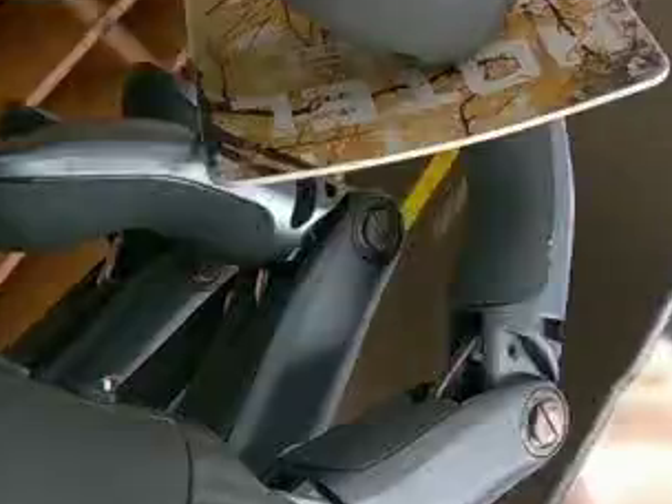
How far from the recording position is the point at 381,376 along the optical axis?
392mm

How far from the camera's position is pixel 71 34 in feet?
0.938

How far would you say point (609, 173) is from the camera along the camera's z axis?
359mm

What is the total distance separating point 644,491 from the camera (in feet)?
3.052

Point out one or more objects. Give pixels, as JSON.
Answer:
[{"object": "card", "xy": [483, 89]}]

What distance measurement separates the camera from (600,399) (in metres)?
0.317

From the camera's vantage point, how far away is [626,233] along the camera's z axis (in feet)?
1.113

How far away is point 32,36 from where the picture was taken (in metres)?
0.293
